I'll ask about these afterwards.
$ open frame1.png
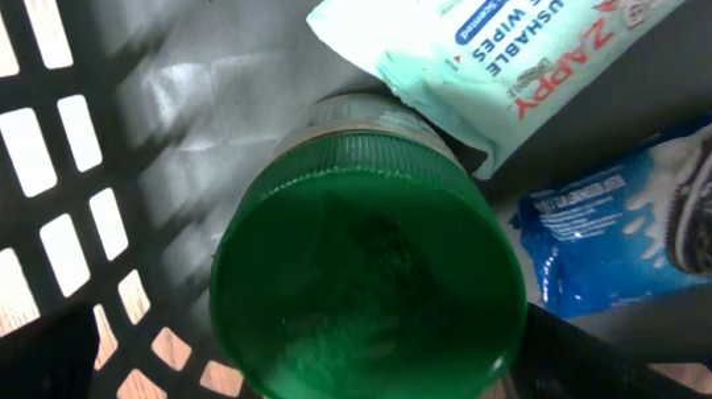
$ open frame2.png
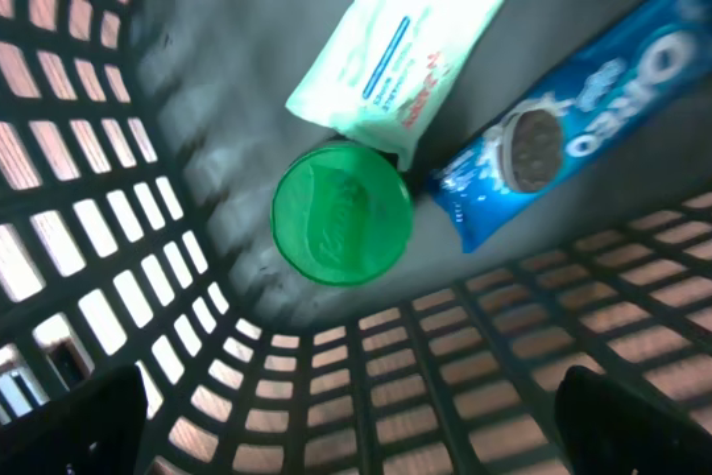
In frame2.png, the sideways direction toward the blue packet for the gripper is right.
